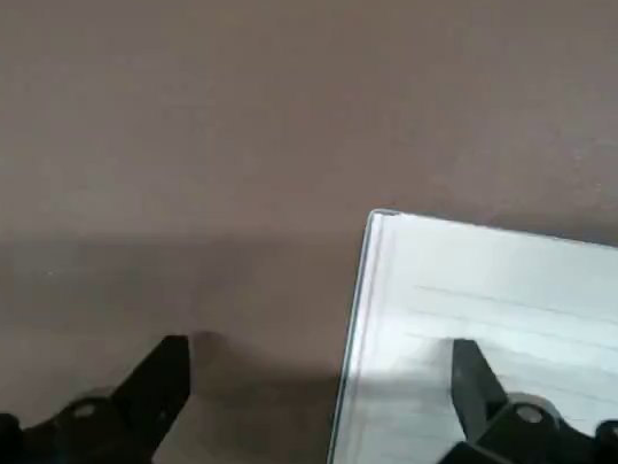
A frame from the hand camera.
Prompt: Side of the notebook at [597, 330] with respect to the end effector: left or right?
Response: right

